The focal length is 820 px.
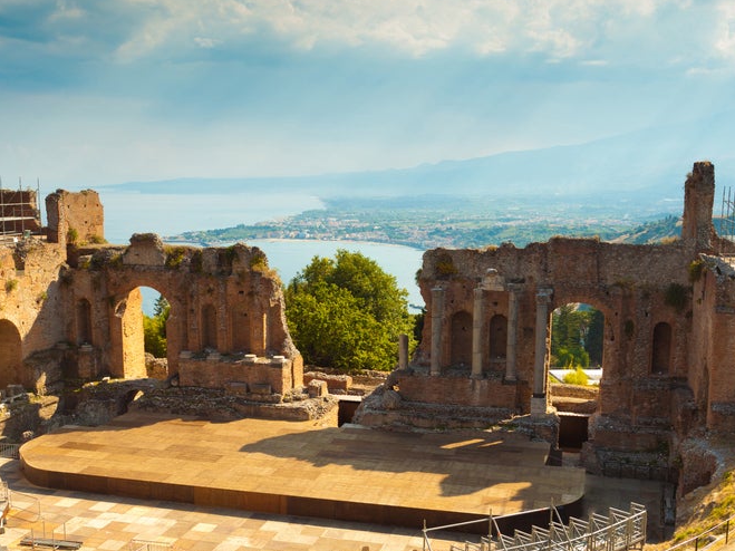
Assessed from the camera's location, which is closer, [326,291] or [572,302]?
[572,302]

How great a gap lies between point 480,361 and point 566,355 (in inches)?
1536

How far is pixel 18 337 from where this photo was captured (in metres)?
33.1

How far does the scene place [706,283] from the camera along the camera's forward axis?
24.7 metres

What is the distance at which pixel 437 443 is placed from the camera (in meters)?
26.5

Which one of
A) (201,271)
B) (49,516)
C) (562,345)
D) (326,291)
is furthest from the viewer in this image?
(562,345)

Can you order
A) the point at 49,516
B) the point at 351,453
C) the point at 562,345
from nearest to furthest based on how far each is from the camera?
1. the point at 49,516
2. the point at 351,453
3. the point at 562,345

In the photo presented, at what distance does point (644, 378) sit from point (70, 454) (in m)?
19.0

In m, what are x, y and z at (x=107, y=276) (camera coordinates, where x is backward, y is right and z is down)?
(-35.05, -11.11, 0.06)

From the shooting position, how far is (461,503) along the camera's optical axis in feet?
67.7

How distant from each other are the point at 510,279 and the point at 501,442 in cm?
601

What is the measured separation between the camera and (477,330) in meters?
29.1

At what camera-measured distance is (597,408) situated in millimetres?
29379

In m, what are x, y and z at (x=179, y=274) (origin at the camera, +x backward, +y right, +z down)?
(-33.62, -7.73, 0.02)

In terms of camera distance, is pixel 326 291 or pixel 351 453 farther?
pixel 326 291

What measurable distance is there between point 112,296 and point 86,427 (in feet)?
24.9

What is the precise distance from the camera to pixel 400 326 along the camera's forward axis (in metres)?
52.9

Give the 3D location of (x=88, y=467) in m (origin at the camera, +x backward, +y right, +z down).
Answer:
(-24.07, -8.34, 5.77)

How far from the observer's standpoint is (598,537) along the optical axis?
1632cm

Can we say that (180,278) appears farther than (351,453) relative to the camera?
Yes

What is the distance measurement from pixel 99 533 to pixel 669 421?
18144mm

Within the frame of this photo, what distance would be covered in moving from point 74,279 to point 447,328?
16.5 meters

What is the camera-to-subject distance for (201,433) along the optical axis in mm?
28137
